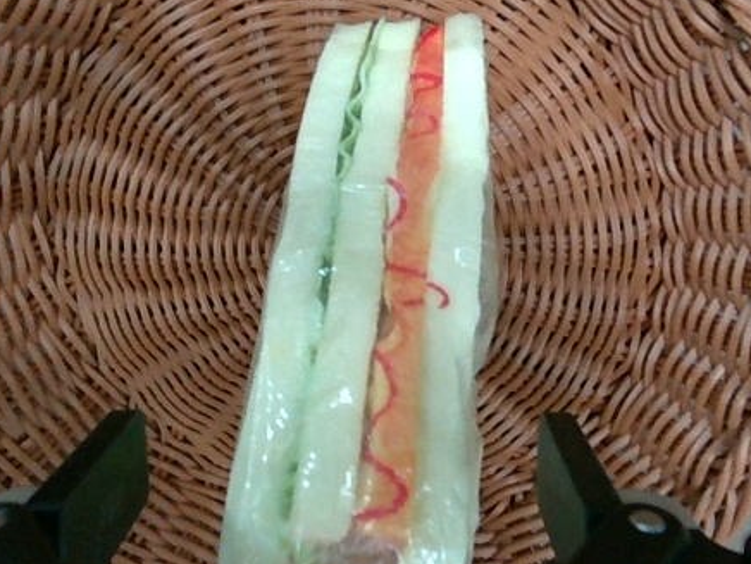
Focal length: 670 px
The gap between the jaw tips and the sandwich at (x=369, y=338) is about 29 millimetres.
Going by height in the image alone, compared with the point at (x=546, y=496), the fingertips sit higher.
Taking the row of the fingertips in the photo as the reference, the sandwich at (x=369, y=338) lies above it.
